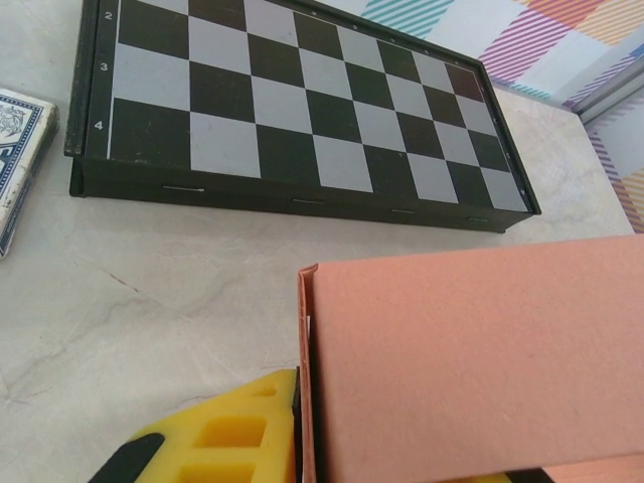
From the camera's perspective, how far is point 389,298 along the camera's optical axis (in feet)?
0.22

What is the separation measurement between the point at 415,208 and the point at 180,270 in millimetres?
172

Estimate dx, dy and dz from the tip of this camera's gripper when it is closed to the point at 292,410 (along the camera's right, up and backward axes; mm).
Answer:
(-5, 6, 23)

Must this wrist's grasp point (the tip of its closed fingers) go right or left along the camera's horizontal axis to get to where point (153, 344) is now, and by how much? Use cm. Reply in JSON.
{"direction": "left", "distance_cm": 8.7}

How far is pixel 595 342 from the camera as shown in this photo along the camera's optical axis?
6.3 centimetres

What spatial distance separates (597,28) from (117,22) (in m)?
0.55

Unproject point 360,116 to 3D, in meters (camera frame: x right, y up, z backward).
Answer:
(0.033, 0.094, -0.293)

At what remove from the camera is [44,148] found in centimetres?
21.4

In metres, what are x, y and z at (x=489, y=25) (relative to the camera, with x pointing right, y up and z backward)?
(0.199, 0.249, -0.449)

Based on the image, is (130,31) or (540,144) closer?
(130,31)

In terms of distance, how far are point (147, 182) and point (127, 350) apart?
90mm

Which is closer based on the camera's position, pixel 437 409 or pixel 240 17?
pixel 437 409

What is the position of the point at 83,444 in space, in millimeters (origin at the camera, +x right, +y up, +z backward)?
(-106, -92, -178)

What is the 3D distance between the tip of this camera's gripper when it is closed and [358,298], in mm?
36

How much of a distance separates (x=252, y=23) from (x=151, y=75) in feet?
0.31

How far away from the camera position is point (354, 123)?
0.29 meters

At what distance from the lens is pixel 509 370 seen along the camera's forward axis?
6.0cm

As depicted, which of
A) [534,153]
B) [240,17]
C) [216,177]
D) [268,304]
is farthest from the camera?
[534,153]

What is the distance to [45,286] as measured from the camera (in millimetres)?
196

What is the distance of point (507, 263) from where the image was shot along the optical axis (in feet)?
0.24

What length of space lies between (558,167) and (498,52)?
161 millimetres

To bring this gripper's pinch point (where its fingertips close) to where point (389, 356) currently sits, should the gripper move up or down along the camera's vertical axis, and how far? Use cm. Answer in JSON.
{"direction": "up", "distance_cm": 1.7}

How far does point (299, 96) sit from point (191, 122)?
0.08 metres

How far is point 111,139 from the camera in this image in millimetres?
200

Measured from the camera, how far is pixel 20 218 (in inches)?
8.00

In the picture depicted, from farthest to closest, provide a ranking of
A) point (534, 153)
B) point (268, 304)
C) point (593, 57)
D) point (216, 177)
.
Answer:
point (593, 57) → point (534, 153) → point (268, 304) → point (216, 177)
